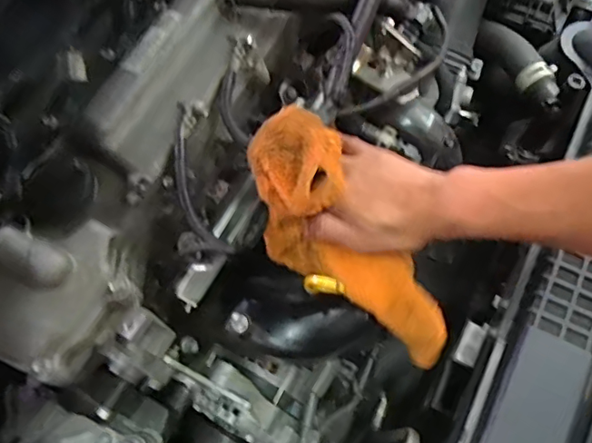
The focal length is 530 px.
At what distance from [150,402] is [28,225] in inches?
7.87

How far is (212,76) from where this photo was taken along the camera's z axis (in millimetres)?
498

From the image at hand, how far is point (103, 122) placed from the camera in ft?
1.530

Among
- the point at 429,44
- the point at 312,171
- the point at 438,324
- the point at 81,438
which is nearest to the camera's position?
the point at 312,171

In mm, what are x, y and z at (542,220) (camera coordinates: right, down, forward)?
(178, -1, 385)

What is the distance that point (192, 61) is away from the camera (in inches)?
19.71

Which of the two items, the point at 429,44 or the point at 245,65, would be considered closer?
the point at 245,65

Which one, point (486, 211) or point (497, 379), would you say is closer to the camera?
point (486, 211)

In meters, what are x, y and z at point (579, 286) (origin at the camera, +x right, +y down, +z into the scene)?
(0.257, 0.059, 0.483)

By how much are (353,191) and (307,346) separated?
141 mm

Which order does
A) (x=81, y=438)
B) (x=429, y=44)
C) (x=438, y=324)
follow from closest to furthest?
(x=81, y=438) < (x=438, y=324) < (x=429, y=44)

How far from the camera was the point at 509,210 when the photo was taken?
399mm

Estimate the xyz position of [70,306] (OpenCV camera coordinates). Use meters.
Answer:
(-0.175, 0.066, 0.413)

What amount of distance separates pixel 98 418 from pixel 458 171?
0.387m

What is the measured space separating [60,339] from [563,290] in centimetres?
43.0

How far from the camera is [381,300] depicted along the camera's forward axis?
465 millimetres

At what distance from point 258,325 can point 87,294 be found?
14.2cm

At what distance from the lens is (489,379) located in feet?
1.571

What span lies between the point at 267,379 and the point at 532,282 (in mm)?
269

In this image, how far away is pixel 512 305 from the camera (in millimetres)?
532

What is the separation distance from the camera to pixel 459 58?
0.597 metres

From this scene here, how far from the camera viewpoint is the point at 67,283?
415 mm

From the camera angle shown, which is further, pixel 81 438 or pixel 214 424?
pixel 214 424
